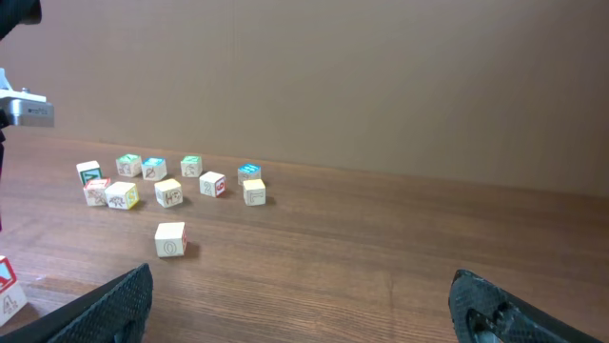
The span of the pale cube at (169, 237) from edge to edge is 1.3 in.
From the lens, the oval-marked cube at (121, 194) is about 17.6 in away.
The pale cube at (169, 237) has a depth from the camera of 14.1 in.
